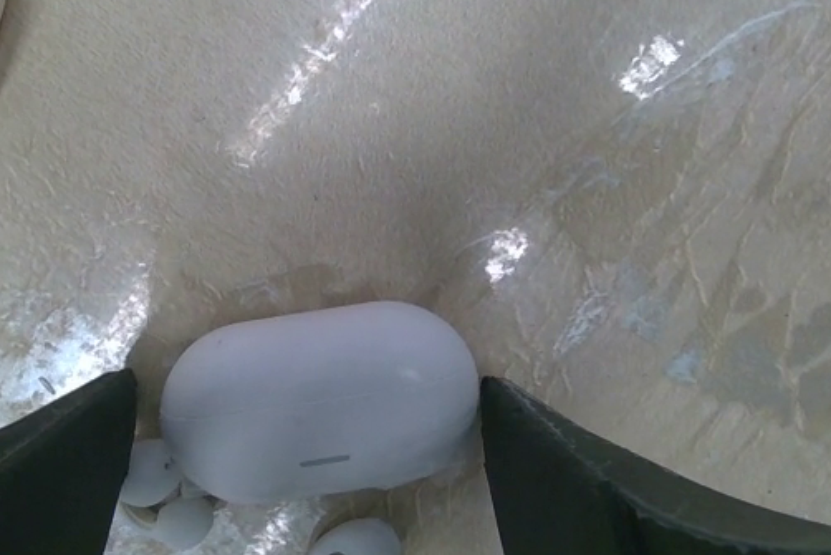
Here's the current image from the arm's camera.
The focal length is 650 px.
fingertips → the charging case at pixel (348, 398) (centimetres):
1.9
